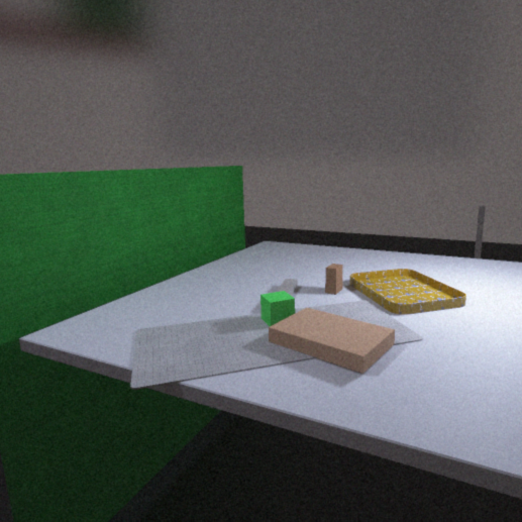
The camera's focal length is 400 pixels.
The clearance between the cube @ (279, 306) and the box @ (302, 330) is 1.0 centimeters.
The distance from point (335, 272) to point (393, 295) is 14.6 centimeters.
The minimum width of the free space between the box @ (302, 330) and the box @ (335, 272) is 17.9 centimeters.
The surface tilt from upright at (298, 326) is 90°.
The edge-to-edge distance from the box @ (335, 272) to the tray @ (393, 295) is 3.4 centimeters.
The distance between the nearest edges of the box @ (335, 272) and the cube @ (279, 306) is 17.2 centimeters.
